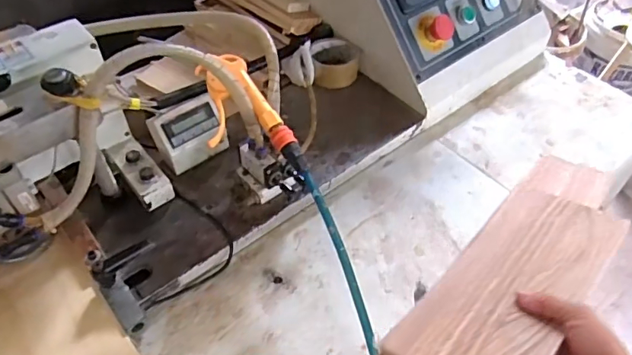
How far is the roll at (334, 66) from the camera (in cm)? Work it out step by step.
Opposite edges: (334, 37), (334, 89)
Real span ≈ 8.6 cm
Apparent span = 89 − 37 = 52 px
Focal length ≈ 490 px
Distance from the camera = focal length × real span ÷ apparent span = 490 × 8.6 ÷ 52 = 81.0 cm
